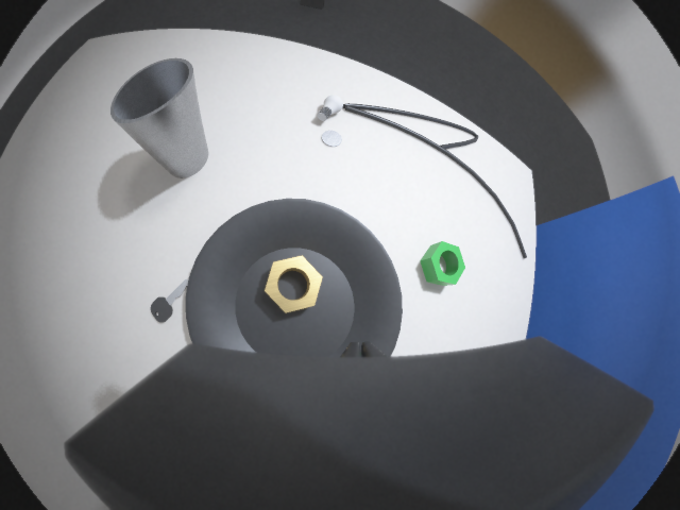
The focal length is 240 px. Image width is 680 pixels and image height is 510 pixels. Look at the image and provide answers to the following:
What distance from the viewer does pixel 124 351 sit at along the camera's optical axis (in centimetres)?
14.8

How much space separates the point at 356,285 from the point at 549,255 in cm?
52.2

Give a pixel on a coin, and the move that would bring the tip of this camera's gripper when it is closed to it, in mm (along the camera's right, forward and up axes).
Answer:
[332, 138], offset (-17, 126, 164)

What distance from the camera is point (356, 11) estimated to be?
4.264 feet

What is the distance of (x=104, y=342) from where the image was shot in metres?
0.142

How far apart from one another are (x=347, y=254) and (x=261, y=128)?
0.515 feet

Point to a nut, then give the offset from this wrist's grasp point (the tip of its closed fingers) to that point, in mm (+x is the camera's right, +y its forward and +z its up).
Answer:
[310, 275], offset (-31, 76, 29)

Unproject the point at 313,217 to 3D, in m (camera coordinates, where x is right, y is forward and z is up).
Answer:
(-0.021, 0.197, 0.031)

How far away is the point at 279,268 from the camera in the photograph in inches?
6.87

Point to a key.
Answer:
[166, 304]

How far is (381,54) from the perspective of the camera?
47.37 inches

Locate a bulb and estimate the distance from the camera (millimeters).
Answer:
[330,106], 220 millimeters

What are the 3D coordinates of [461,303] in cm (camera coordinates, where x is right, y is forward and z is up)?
(13.2, 23.6, -5.2)

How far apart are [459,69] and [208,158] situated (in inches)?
86.44

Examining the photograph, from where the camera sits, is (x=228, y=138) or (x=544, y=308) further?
(x=544, y=308)

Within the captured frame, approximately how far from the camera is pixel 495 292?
0.251 meters

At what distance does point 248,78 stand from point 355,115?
0.142 m

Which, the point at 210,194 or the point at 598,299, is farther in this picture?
the point at 598,299

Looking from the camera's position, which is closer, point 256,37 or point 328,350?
point 328,350

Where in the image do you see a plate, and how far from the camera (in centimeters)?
[343,294], 20.3 centimeters

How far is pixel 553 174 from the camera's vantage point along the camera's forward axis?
4.922 ft

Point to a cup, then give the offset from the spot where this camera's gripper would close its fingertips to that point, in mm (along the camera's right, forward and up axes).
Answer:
(168, 123), offset (-121, 10, 130)

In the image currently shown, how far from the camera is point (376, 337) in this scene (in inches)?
7.63
